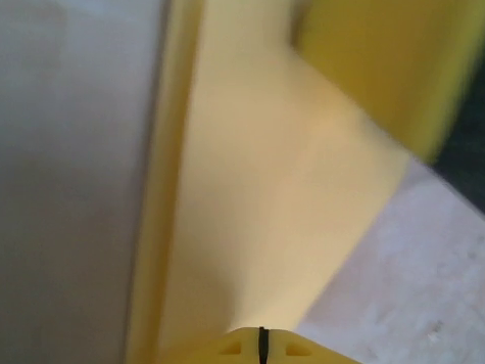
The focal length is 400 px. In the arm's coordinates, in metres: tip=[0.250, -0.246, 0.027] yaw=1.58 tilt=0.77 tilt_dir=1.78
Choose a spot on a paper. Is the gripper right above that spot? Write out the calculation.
Paper: pixel (268, 190)
Where the gripper would land: (228, 326)
Offset right in the image ≈ 0.013 m
Offset up in the image ≈ 0.034 m
Image right, in the arm's axes = (cos(yaw), sin(yaw)) = (cos(1.58), sin(1.58)) = (-0.009, 1.000)
Image up, in the arm's axes = (-sin(yaw), cos(yaw)) = (-1.000, -0.009)
Move = offset right × image right + offset up × image up = 0.013 × (-0.009, 1.000) + 0.034 × (-1.000, -0.009) = (-0.034, 0.013) m
Goal = tip + move = (0.250, -0.246) + (-0.034, 0.013) = (0.216, -0.233) m
Distance to move = √((-0.034)² + 0.013²) = 0.036 m
Lined up (within 0.02 m)? 0.036 ≥ 0.02, so no
